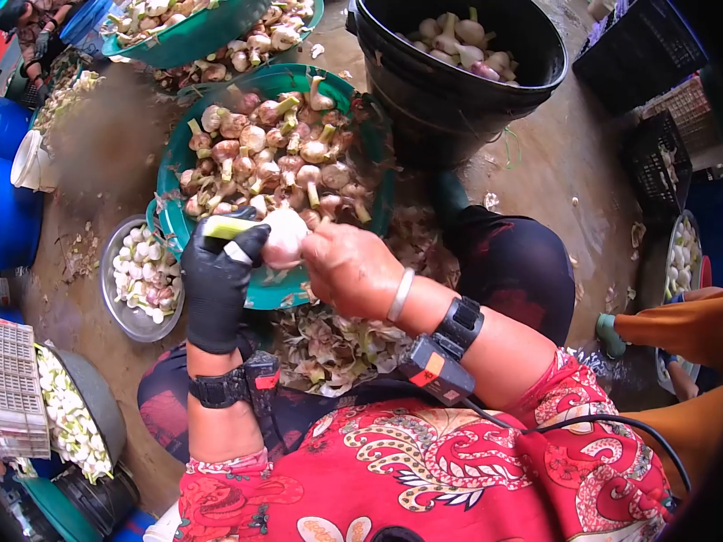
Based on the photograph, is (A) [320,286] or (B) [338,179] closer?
(A) [320,286]

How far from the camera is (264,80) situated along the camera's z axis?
505 mm

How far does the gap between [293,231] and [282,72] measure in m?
0.484

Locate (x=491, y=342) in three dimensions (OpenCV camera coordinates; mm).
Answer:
(118, 65, 225)

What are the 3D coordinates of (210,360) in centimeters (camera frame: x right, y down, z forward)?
(-14.1, 8.7, 22.5)

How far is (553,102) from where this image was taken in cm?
64.3

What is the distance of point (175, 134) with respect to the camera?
1.620ft

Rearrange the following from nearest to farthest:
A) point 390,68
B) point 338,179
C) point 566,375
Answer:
point 566,375, point 390,68, point 338,179

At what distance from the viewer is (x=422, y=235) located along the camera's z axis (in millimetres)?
642

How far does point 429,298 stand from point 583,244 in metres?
0.783

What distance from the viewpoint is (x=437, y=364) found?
0.207 metres

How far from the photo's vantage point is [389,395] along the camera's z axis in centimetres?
32.4

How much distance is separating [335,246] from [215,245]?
4.46 inches

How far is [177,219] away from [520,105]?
2.335ft

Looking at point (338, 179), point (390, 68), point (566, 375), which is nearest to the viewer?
point (566, 375)

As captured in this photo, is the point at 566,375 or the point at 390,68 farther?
the point at 390,68

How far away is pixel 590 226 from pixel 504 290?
2.443 feet

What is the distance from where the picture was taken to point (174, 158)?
0.522 m

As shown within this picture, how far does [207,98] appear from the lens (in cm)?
49.5

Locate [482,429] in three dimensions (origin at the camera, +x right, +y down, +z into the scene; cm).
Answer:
(10.6, 13.4, 19.2)

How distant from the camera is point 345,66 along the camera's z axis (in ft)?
2.160

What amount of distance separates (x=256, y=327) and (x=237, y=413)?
0.378m
